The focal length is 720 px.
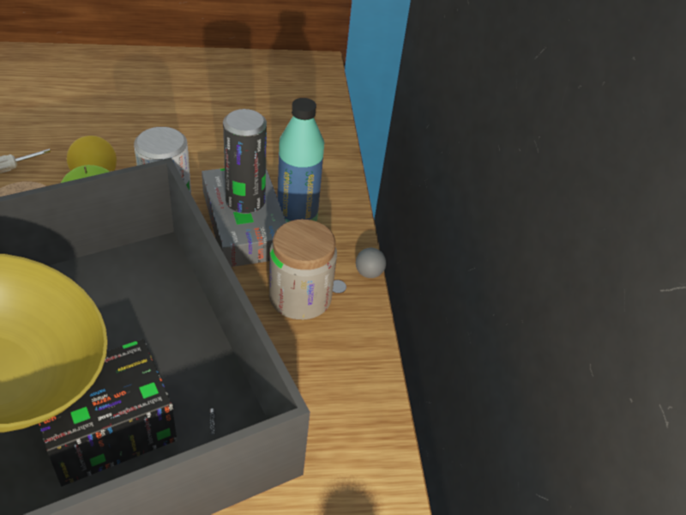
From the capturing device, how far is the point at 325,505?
0.722 meters

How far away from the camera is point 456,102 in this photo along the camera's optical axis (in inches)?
40.69

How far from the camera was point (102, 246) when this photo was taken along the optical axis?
92.7 cm

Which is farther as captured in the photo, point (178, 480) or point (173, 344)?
point (173, 344)

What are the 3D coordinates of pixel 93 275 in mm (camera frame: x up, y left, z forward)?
(-23, 314, 901)

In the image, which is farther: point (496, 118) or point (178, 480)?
point (496, 118)

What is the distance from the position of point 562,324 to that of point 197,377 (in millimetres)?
401

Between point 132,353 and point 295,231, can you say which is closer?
point 132,353

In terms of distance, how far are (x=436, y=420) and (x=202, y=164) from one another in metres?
0.548

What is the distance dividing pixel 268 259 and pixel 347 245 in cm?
11.3

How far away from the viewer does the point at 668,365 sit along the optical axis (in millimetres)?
524

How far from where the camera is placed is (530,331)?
2.545 feet

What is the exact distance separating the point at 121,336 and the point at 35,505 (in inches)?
8.35

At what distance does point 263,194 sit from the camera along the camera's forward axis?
37.28 inches

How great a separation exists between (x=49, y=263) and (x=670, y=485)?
73.6cm

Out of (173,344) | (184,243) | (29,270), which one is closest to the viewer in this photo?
(29,270)

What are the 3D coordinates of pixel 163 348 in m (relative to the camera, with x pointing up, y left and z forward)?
(-0.105, 0.209, 0.834)

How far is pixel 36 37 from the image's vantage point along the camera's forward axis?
126.4cm

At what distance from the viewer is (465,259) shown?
1.001 meters

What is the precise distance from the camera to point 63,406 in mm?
632

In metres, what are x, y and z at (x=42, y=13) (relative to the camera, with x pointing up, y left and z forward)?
(0.420, 0.517, 1.234)

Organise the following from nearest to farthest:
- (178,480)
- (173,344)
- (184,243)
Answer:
(178,480), (173,344), (184,243)

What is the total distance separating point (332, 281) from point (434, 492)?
1.647ft
